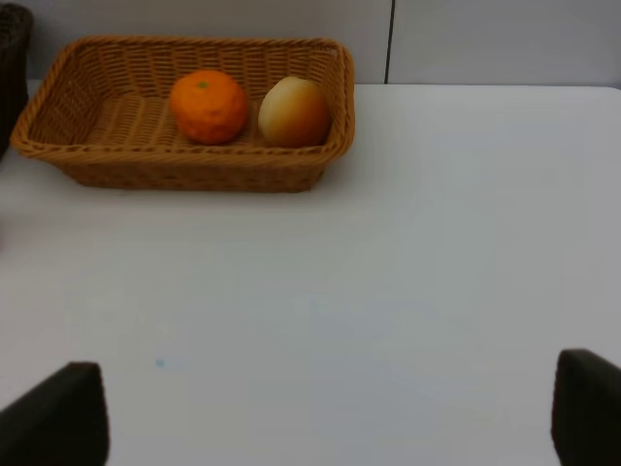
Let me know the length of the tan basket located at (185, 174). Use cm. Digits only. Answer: 30.2
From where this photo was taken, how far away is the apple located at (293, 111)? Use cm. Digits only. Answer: 52.5
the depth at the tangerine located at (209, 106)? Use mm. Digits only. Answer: 556
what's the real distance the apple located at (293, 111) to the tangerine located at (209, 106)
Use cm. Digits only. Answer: 8.7
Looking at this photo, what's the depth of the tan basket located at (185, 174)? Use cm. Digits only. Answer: 52.8
